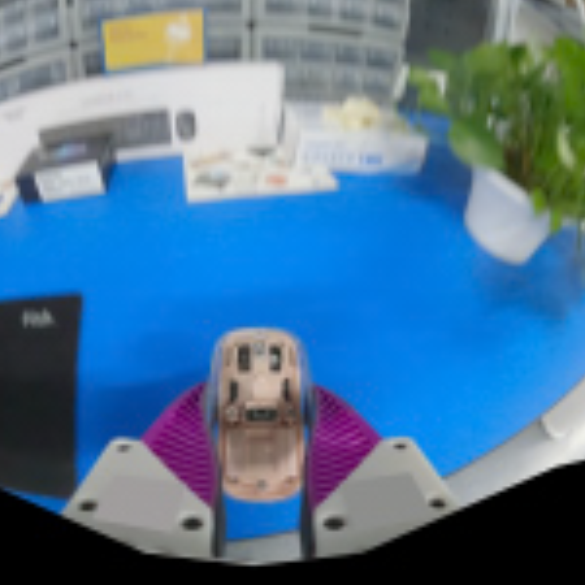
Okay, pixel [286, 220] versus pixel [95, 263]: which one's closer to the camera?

pixel [95, 263]

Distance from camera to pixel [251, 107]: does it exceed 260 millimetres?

yep

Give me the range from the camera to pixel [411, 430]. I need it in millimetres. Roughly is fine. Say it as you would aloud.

two hundred fifty-three millimetres

